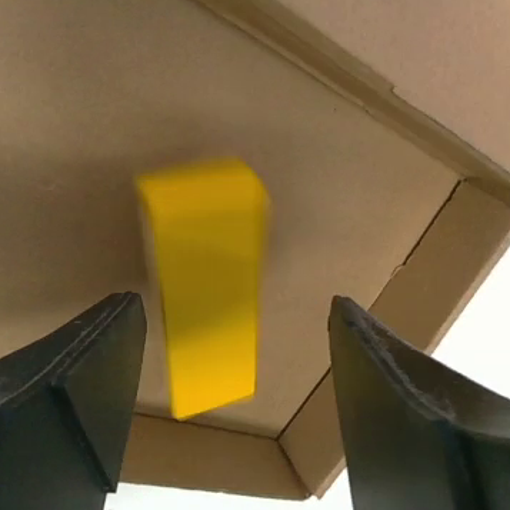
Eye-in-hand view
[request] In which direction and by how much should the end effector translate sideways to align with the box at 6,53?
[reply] 5.5 cm left, approximately.
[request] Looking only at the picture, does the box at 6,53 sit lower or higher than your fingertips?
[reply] The box at 6,53 is higher in the picture.
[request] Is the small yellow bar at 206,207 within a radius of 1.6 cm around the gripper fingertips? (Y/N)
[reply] N
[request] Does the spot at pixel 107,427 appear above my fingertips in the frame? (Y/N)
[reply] N.
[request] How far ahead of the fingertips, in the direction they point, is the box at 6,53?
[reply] 3.7 cm more.
